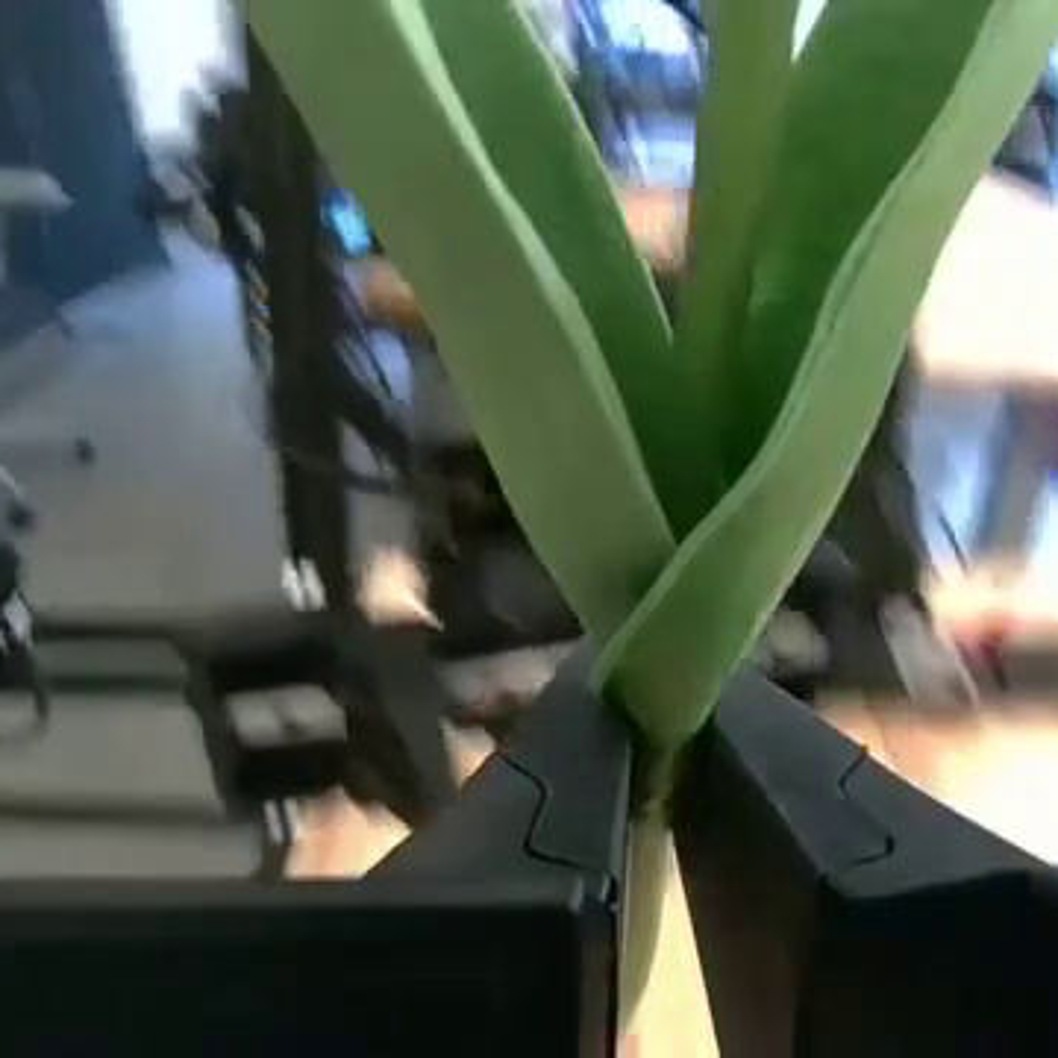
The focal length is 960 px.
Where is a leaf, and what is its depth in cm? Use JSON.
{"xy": [354, 48], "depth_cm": 7.6}
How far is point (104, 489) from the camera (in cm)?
260.1
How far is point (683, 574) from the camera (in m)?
0.085
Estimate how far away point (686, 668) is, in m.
0.087
